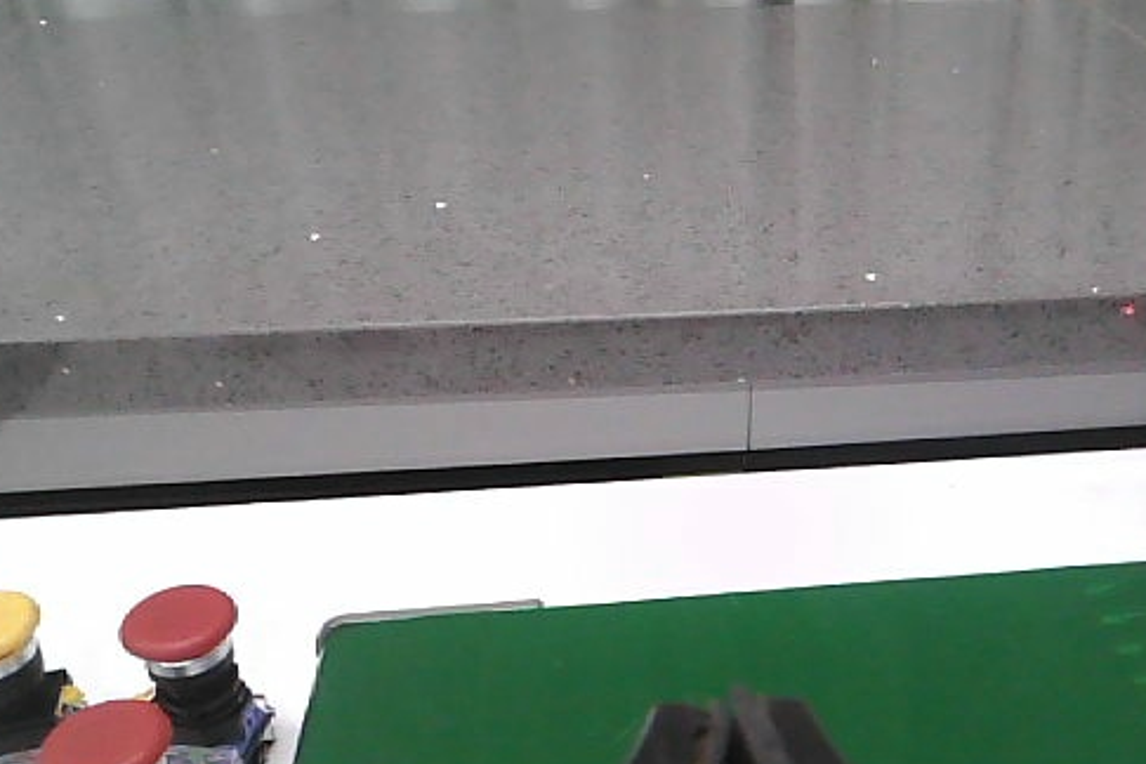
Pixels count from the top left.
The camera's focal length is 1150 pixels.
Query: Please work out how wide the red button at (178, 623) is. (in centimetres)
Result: 3.7cm, roughly.
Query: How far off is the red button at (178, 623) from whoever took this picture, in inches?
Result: The camera is 16.0in from the red button at (178, 623).
